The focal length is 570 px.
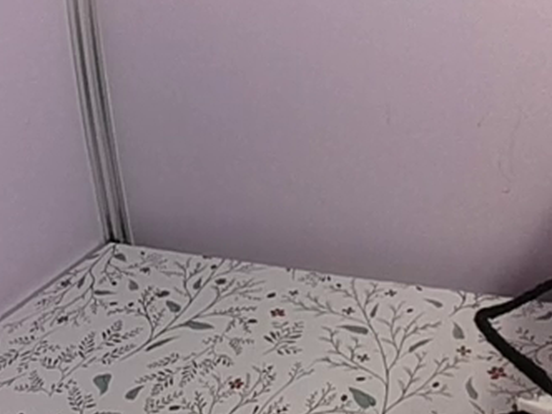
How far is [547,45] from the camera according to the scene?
56.3 cm

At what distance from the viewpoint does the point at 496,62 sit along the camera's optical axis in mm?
593

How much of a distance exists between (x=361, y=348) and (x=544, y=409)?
0.337 meters

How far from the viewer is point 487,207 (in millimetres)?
660

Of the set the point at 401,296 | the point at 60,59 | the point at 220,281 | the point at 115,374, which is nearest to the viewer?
the point at 115,374

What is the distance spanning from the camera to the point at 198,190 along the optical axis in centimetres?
81.1

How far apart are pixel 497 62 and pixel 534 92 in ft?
0.176

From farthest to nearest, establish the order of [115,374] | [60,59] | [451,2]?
[60,59], [451,2], [115,374]

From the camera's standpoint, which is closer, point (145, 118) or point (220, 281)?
point (220, 281)

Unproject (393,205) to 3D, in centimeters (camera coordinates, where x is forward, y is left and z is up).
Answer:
(70.7, -14.8, 0.2)

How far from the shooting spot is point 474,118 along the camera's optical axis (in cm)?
62.8

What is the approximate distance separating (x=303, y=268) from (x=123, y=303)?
25.9 centimetres

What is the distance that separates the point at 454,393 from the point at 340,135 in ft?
1.142

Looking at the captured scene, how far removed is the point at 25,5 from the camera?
666mm

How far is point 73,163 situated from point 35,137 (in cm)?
8.6

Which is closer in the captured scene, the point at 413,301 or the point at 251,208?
the point at 413,301

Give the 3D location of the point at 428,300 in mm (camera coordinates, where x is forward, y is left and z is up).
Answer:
(631, -175, -106)

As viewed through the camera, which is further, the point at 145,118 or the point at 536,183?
the point at 145,118

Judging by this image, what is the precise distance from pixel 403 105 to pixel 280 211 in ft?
0.743

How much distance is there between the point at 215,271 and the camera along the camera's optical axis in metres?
0.730

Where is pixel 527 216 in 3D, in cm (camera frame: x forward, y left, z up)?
(64.4, -30.6, -1.0)

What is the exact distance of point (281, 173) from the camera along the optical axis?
75.0 centimetres

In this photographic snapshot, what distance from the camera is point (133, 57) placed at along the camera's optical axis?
76.7cm
